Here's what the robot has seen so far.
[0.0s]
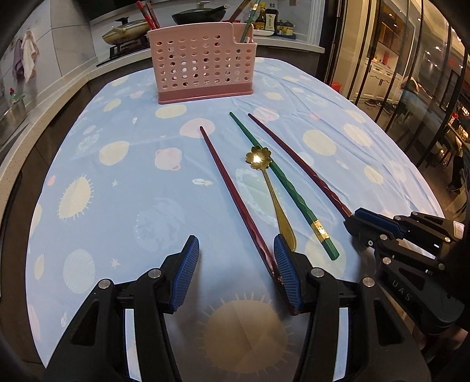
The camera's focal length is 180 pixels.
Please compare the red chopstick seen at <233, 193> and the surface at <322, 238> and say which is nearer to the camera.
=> The surface at <322, 238>.
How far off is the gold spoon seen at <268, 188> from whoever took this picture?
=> 7.0 inches.
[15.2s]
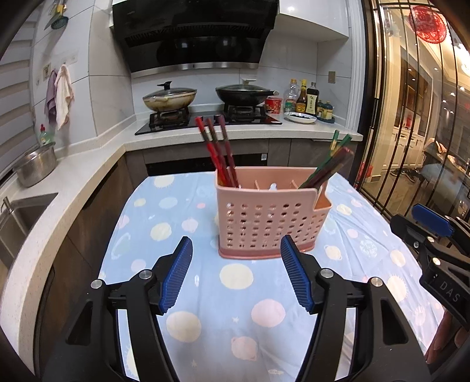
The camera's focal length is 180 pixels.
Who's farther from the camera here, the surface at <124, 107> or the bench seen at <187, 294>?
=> The surface at <124, 107>.
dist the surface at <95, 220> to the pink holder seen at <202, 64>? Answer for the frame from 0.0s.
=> 10.9 inches.
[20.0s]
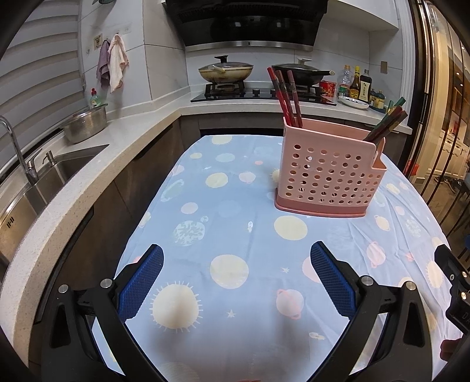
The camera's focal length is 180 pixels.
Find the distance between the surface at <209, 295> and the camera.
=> 7.6 inches.
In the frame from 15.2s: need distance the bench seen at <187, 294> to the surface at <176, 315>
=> 1.6 inches.
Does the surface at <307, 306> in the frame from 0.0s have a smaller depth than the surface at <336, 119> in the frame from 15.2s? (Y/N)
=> Y.
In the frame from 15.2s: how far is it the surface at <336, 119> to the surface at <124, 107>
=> 57.4 inches.
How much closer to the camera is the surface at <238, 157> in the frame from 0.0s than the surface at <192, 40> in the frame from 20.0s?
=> 27.0 inches.
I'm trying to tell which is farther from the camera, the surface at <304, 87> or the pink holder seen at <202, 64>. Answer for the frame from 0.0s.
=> The surface at <304, 87>.
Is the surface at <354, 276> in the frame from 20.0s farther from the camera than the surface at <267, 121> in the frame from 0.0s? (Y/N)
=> N.
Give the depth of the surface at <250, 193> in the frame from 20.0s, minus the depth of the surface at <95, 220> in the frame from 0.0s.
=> 7.6 inches.
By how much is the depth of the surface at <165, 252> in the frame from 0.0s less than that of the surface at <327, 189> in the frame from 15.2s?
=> 14.0 inches.
